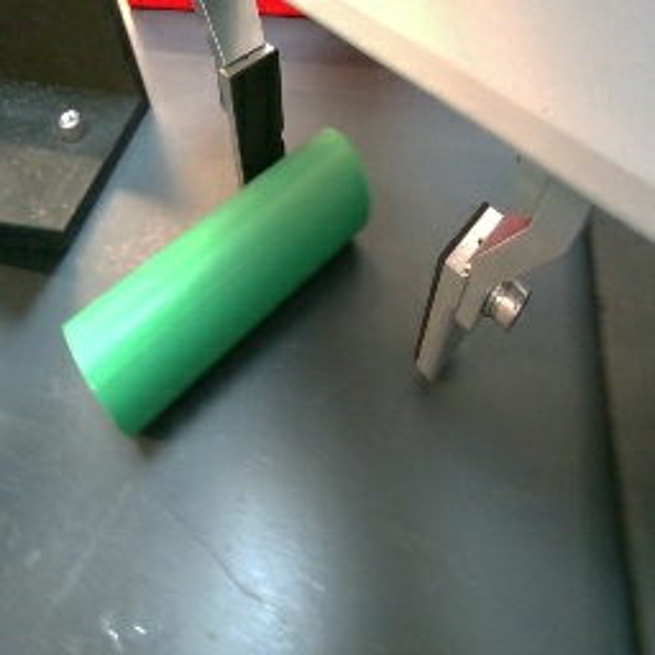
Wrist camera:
How far away from the viewer does the floor at (359, 551) sit? Roughly is fine. Answer: Approx. 0.11 m.
Figure out the depth difference between the point at (305, 111) and the closer point at (26, 400)
Roughly is fine. Answer: Approx. 0.06 m.
Which is more close to camera, the point at (525, 205) or the peg at (226, 282)? Answer: The point at (525, 205).
Find the depth of the point at (474, 538). Roughly is fine. Answer: Approx. 0.11 m.
Need depth of the point at (454, 121) from the camera. Roughly is fine. Answer: Approx. 0.19 m.
What's the depth to the point at (80, 507)? Roughly is fine. Answer: Approx. 0.12 m.
Camera-to-point at (546, 193) range? Roughly is fine. Answer: Approx. 0.08 m.
How far is the point at (454, 121) away from the peg at (226, 282)? Roughly is fine. Answer: Approx. 0.13 m.
